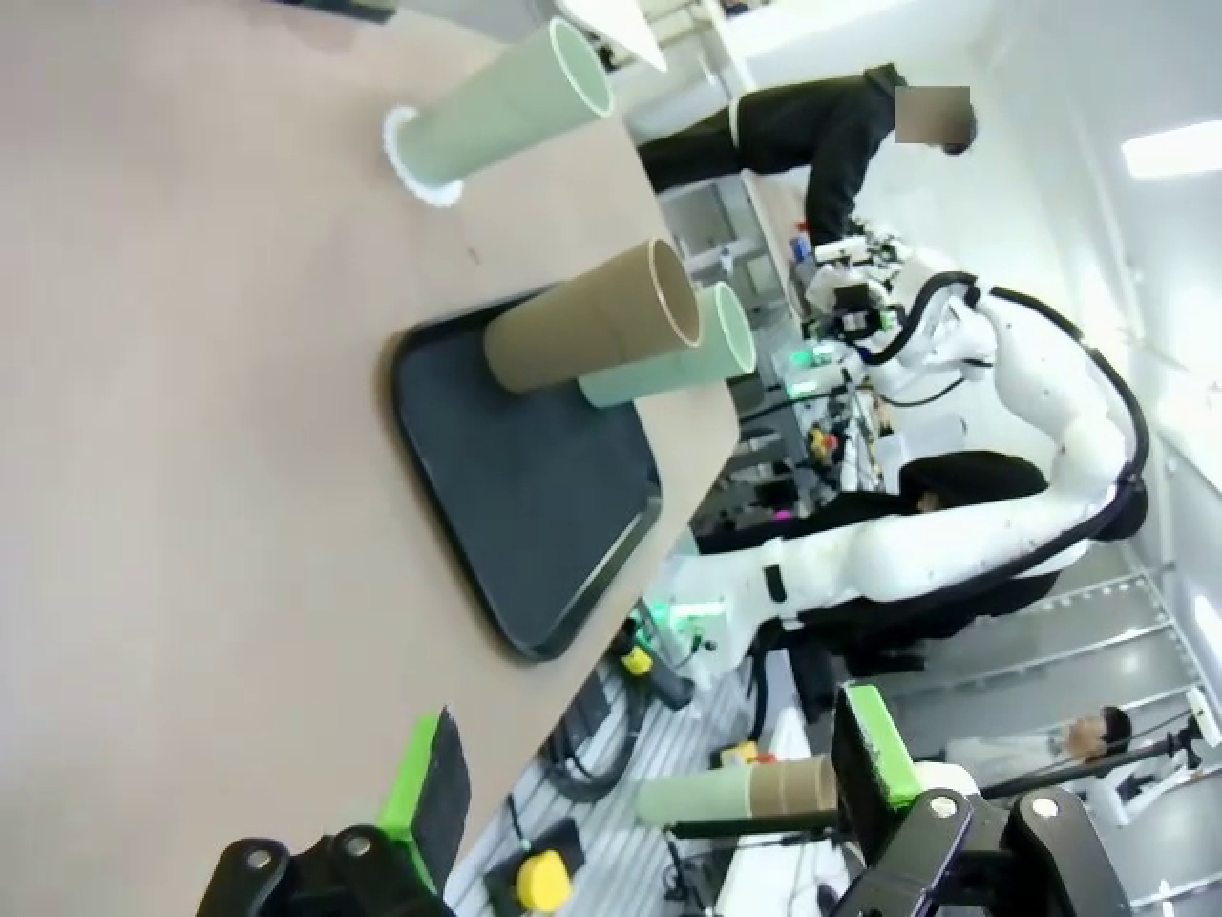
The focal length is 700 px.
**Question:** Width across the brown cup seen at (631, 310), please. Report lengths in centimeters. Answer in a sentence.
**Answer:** The brown cup seen at (631, 310) is approximately 7.1 centimeters in width.

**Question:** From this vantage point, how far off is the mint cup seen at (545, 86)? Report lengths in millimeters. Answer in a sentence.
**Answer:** The mint cup seen at (545, 86) is at a depth of 436 millimeters.

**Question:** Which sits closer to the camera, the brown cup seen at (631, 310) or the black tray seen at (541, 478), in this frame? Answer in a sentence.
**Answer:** Of the brown cup seen at (631, 310) and the black tray seen at (541, 478), the shallower in depth is the brown cup.

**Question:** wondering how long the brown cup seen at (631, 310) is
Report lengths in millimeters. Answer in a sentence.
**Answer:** Physically, the brown cup seen at (631, 310) is about 169 millimeters in length.

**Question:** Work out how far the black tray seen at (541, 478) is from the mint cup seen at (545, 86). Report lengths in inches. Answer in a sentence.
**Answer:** Measured point to point, the black tray seen at (541, 478) and the mint cup seen at (545, 86) are 12.1 inches apart.

